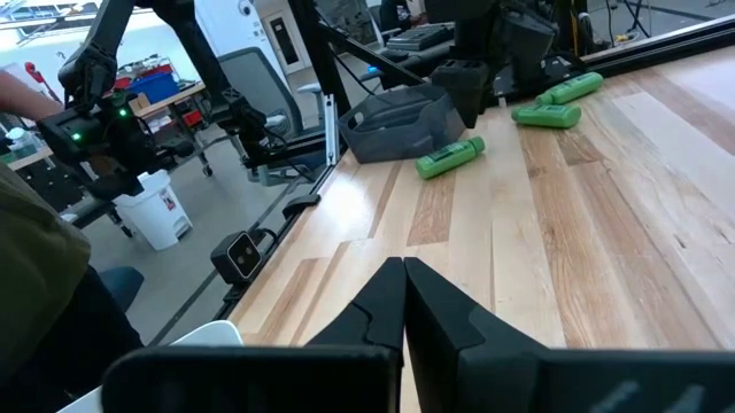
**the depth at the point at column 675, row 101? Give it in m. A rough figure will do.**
0.48 metres.

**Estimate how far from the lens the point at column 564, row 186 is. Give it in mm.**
That's 399 millimetres.

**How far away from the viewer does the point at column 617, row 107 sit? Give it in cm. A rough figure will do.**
Estimated at 52 centimetres.

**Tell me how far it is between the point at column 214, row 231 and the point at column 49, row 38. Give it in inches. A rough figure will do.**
My estimate is 133 inches.

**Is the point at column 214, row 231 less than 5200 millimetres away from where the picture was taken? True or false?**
true

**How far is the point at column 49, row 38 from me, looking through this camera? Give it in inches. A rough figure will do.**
Looks like 162 inches.

